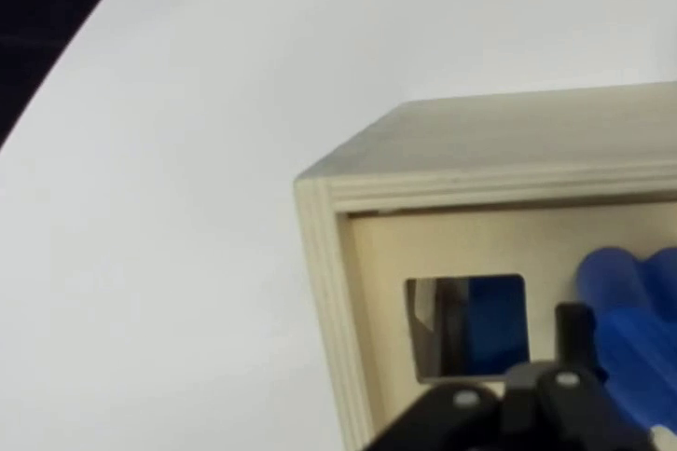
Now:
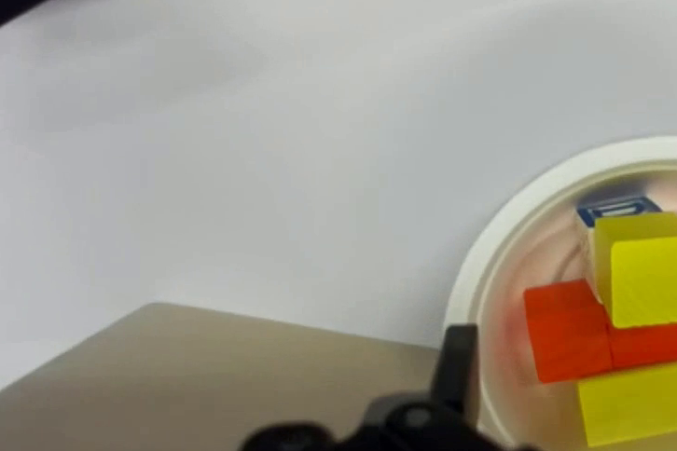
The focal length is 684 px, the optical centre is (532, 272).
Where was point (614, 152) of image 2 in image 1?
out of view
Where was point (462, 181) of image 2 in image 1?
out of view
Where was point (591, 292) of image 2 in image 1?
out of view
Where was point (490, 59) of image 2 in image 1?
out of view
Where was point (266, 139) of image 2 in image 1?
out of view
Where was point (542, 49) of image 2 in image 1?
out of view
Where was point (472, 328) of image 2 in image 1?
on the gripper
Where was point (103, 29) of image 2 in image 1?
out of view
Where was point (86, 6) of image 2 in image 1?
out of view
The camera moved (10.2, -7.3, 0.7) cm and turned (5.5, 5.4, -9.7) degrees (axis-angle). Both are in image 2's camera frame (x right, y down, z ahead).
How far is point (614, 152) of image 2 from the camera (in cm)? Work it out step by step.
In image 1: out of view, so can't triangulate
Depth by eye ≈ 22.1 cm
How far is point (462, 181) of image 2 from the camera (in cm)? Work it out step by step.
In image 1: out of view, so can't triangulate
Depth by eye ≈ 28.3 cm
